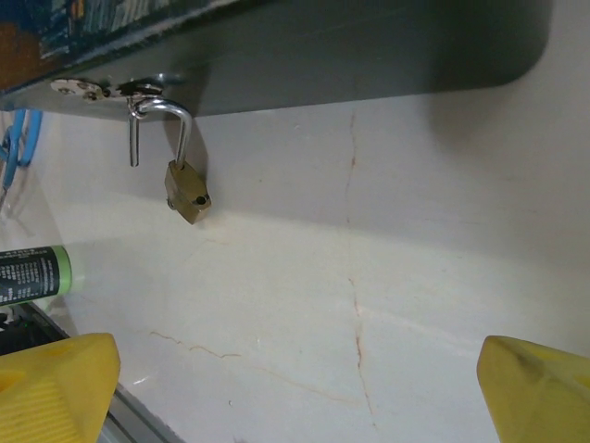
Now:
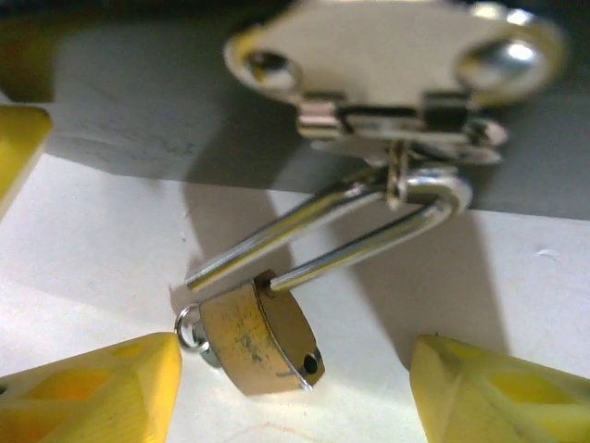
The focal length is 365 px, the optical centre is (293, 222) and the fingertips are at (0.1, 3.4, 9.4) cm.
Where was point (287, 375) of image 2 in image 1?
[190, 206]
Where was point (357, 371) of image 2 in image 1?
[237, 207]
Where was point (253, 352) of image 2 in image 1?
[178, 198]
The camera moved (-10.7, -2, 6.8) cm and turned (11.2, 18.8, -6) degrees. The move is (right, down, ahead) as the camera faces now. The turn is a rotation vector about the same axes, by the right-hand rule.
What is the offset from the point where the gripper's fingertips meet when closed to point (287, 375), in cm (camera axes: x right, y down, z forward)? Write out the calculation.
Match in image 1: (190, 206)
Lens distortion: small
Without the rotation = (190, 206) rotated by (-11.2, -18.8, 6) degrees = (39, 262)
Parallax in x = 39 - 287 = -248 px
Pixels from centre = 39 - 293 = -254 px
Depth = (focal length * move right - pixels from centre * move ahead) / parallax = (365 * (-10.7) - (-254) * 6.8) / (-248) = (-3905.5 - (-1727.2)) / (-248) = -2178.3 / (-248) = 8.8 cm
Right of the camera = (x - centre x) * depth / focal length = (287 - 293) * 8.8 / 365 = -0.1 cm
Down from the camera = (y - centre y) * depth / focal length = (375 - 222) * 8.8 / 365 = 3.7 cm
From the fingertips = (right, down, depth) - fingertips = (-0.1, 3.7, 8.8) - (0.1, 3.4, 9.4) = (-0.2, 0.3, -0.6) cm
Would the fingertips close on that exact spot? yes
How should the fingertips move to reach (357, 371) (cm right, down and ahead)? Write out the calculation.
Match in image 1: (237, 207)
Lens distortion: small
Without the rotation = (237, 207) rotated by (-11.2, -18.8, 6) degrees = (100, 268)
Parallax in x = 100 - 357 = -257 px
Pixels from centre = 100 - 293 = -193 px
Depth = (focal length * move right - pixels from centre * move ahead) / parallax = (365 * (-10.7) - (-193) * 6.8) / (-257) = (-3905.5 - (-1312.4)) / (-257) = -2593.1 / (-257) = 10.1 cm
Right of the camera = (x - centre x) * depth / focal length = (357 - 293) * 10.1 / 365 = 1.8 cm
Down from the camera = (y - centre y) * depth / focal length = (371 - 222) * 10.1 / 365 = 4.1 cm
From the fingertips = (right, down, depth) - fingertips = (1.8, 4.1, 10.1) - (0.1, 3.4, 9.4) = (1.7, 0.7, 0.7) cm
Would the fingertips close on that exact spot? maybe
